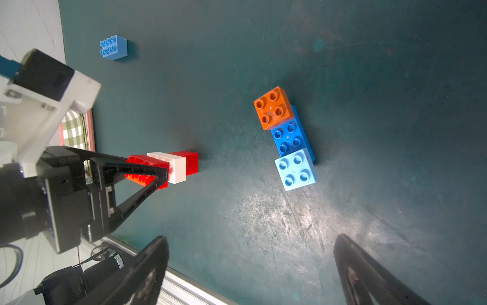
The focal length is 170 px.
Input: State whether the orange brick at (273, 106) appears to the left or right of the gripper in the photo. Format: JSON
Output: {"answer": "right"}
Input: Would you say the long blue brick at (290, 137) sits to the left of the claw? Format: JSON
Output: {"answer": false}
